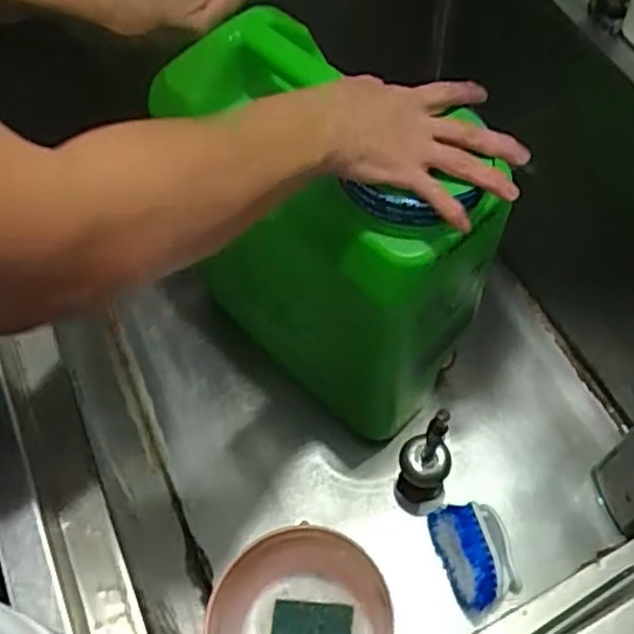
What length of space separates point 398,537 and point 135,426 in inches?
13.94

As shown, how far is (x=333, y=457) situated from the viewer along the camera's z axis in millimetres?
871

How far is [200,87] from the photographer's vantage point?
26.37 inches

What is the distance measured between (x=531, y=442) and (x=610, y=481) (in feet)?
0.354

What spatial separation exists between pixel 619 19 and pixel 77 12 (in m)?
0.502

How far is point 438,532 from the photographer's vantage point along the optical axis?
79.2 cm

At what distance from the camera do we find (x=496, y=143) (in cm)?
52.1

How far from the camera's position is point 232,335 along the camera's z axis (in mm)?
946

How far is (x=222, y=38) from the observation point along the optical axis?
0.629 metres

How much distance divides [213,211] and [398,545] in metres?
0.581

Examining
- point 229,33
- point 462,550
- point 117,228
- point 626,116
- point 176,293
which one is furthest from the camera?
point 176,293

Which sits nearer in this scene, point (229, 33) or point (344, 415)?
point (229, 33)

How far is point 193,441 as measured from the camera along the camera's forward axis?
0.901 metres

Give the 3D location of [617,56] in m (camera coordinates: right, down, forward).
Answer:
(0.286, -0.248, 0.642)

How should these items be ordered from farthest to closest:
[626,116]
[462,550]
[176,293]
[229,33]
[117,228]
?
[176,293] > [626,116] > [462,550] > [229,33] > [117,228]

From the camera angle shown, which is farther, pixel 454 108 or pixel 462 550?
pixel 462 550

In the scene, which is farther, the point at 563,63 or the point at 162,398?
the point at 162,398

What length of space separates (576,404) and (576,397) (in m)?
0.010

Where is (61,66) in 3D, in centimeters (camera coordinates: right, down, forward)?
(-23.3, -23.1, 66.5)

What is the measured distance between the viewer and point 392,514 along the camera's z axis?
83.2 centimetres

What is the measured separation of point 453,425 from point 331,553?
0.783 ft

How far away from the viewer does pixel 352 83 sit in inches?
20.68

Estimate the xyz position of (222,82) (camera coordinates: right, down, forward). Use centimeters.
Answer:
(-8.6, -21.6, 65.5)
